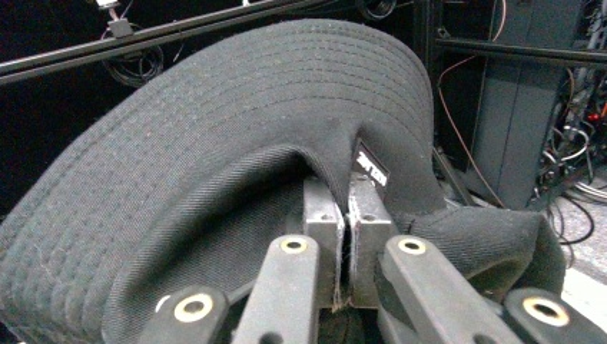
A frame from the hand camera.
[INFO] depth reading for the surface at (586, 244) (cm): 121
[INFO] z offset the surface at (454, 165) from the surface at (298, 247) (cm): 137
[INFO] the surface at (581, 139) to the surface at (534, 91) dist (cm): 48
[INFO] farther from viewpoint the surface at (331, 247) vs the surface at (534, 91): surface at (534, 91)
